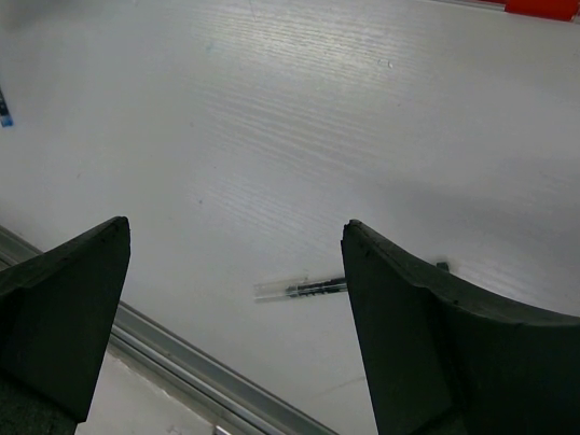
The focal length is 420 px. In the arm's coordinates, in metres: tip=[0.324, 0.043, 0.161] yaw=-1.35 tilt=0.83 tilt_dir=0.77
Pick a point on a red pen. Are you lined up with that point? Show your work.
Red pen: at (556, 4)
Spot straight below the gripper: (354, 166)
Error right in the picture ≈ 0.098 m
Error up in the picture ≈ 0.089 m
Picture right, in the arm's axes = (cos(yaw), sin(yaw)) = (cos(-1.35), sin(-1.35)) = (0.219, -0.976)
Picture up, in the arm's axes = (-sin(yaw), cos(yaw)) = (0.976, 0.219)
Move = error right × picture right + error up × picture up = 0.098 × (0.219, -0.976) + 0.089 × (0.976, 0.219) = (0.108, -0.076) m
Target = tip + move = (0.324, 0.043) + (0.108, -0.076) = (0.432, -0.033) m
Length of the move = √(0.108² + (-0.076)²) = 0.132 m
Lined up (within 0.02 m)? 0.132 ≥ 0.02, so no
